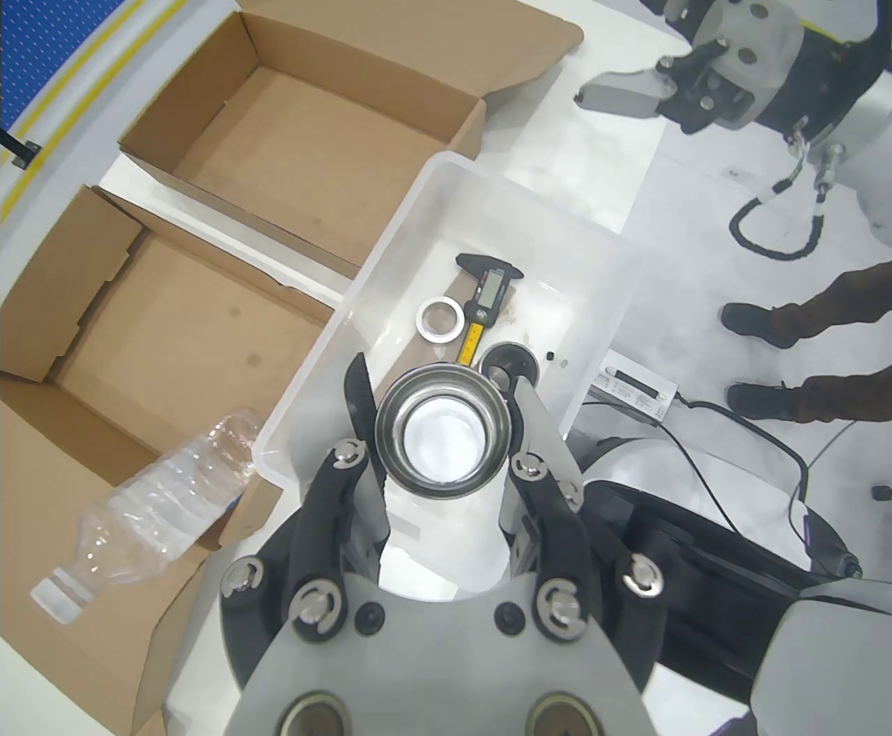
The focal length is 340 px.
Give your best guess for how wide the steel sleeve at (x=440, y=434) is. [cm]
roughly 4.4 cm
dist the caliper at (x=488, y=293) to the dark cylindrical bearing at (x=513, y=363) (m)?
roughly 0.089 m
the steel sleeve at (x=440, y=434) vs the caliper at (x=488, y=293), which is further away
the caliper
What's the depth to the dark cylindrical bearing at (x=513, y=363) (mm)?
roughly 291 mm
